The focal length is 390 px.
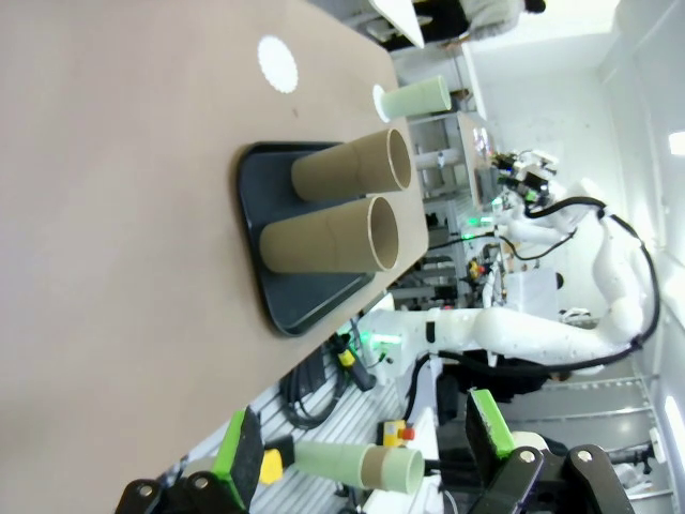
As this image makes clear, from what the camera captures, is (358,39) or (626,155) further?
(626,155)

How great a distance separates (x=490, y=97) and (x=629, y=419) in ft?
12.95

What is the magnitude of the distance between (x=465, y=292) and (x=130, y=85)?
7.489 ft

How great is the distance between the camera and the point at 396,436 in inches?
40.37

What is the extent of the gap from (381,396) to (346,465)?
1.460ft

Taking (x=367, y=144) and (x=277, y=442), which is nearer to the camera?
(x=367, y=144)

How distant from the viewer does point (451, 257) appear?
2343mm

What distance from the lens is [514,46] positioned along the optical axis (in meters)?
3.21

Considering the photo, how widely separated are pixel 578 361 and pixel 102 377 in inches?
37.89

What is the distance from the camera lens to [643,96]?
2807 mm

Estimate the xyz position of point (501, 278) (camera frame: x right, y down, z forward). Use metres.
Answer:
(1.175, 0.114, 2.720)

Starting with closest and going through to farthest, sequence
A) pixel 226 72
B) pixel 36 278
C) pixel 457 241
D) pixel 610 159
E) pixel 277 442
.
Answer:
pixel 36 278 < pixel 226 72 < pixel 277 442 < pixel 457 241 < pixel 610 159

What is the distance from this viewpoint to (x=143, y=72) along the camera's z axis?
0.34 metres

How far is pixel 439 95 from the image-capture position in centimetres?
83.3

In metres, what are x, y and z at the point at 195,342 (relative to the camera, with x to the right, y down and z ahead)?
(-0.153, 0.082, 0.381)

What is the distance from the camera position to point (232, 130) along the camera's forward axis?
0.46m

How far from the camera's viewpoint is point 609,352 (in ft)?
2.65

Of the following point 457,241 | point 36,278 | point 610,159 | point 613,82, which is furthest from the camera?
point 610,159

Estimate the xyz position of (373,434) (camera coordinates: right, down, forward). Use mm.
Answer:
(85, 474, 1013)

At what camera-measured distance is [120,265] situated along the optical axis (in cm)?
31.3

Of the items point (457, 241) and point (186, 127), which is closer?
point (186, 127)

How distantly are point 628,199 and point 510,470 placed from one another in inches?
198.47

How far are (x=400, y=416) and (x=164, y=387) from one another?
1.00 meters
